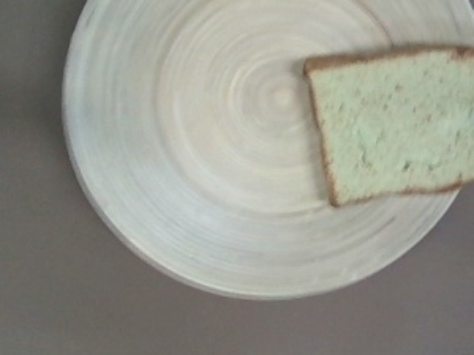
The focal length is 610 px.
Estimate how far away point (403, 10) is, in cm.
44.4
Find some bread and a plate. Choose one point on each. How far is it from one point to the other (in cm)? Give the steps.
Bread: pixel (413, 119), depth ≈ 44.8 cm
Plate: pixel (195, 141), depth ≈ 46.2 cm
Gap in the image plane ≈ 16.3 cm
Depth gap = 46.2 - 44.8 = 1.4 cm
Total distance = sqrt(gap in the image plane^2 + depth gap^2) = sqrt(16.3^2 + 1.4^2) = 16.4 cm
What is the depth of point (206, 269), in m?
0.475
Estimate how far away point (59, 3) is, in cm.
42.6
